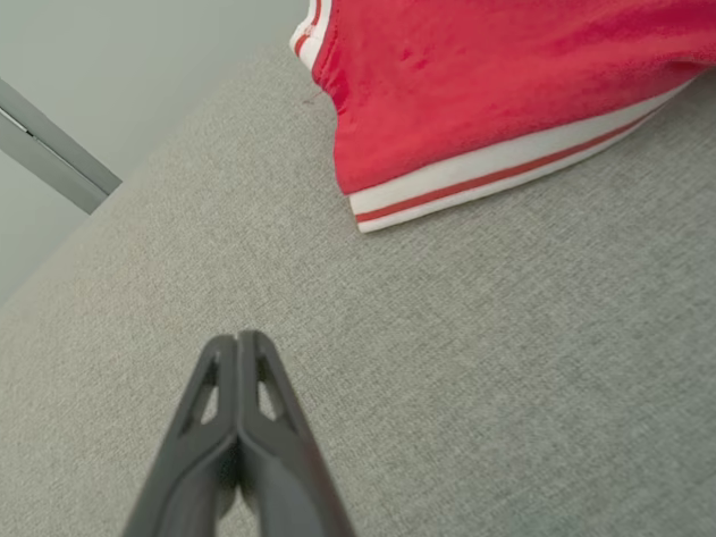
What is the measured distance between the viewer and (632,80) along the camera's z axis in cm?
17.2

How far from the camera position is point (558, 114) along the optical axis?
18.0cm

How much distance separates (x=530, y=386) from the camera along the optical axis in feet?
0.548

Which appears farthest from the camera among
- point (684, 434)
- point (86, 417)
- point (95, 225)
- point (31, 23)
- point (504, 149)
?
point (31, 23)

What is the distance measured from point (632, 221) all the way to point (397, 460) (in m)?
0.093

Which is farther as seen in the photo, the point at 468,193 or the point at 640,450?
the point at 468,193

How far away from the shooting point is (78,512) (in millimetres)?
219

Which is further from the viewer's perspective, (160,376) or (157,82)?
(157,82)

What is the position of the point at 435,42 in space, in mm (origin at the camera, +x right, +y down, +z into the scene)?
(24, -75, 203)

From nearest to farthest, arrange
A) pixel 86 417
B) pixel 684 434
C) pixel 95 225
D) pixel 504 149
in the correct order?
pixel 684 434, pixel 504 149, pixel 86 417, pixel 95 225

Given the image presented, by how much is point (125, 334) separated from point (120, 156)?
1.726 ft

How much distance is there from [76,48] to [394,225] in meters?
0.600

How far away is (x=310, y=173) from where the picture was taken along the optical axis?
0.265 metres

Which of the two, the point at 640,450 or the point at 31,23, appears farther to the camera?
the point at 31,23

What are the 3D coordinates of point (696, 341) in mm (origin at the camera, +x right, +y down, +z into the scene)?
(80, 18, 156)

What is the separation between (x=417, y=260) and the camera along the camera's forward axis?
0.671 feet

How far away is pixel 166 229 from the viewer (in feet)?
1.024

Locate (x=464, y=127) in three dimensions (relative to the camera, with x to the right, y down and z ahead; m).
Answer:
(0.032, -0.043, 0.191)

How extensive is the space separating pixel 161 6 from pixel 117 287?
1.616ft

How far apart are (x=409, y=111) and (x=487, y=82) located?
0.085 feet

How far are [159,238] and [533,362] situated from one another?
0.712 ft

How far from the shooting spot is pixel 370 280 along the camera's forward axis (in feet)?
0.689

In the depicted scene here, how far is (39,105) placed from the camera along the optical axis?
645 mm
